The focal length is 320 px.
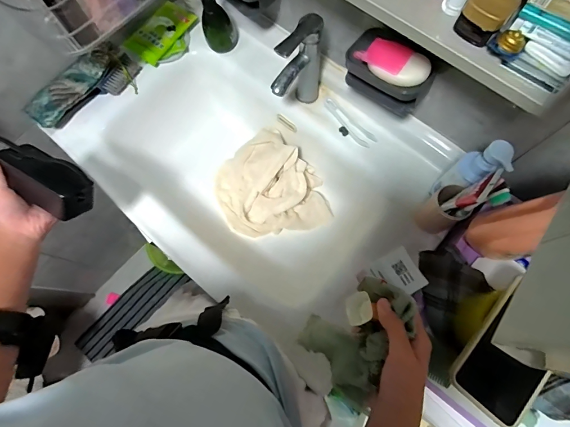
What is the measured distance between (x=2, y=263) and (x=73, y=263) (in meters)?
0.804

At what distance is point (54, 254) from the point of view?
3.185 feet

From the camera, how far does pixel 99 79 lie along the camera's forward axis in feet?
2.225

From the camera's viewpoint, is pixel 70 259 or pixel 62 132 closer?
pixel 62 132

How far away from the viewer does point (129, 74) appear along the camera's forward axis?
70.7 cm

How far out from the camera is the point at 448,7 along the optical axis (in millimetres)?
362

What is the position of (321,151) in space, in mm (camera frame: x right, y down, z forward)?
(84, -143, 743)

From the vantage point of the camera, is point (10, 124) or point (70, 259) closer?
point (10, 124)

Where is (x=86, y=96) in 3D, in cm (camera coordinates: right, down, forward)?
(-41.6, -24.7, 67.8)

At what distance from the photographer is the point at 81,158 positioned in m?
0.661

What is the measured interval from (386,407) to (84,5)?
0.674m

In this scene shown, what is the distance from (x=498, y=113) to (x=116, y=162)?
722 millimetres

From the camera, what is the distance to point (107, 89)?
2.265ft

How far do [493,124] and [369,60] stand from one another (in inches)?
8.70

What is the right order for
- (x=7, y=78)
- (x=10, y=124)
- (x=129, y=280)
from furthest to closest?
(x=129, y=280), (x=10, y=124), (x=7, y=78)

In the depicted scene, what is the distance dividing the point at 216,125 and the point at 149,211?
0.283 metres

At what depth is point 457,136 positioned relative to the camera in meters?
0.566

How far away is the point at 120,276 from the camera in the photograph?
1.380 metres

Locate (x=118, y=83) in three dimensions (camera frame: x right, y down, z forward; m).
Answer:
(-0.359, -0.281, 0.696)

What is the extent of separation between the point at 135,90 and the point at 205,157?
205 mm

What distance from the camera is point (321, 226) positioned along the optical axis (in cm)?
76.0

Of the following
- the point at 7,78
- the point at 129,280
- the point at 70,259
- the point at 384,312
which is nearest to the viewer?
the point at 384,312

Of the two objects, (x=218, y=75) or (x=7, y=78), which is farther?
(x=218, y=75)
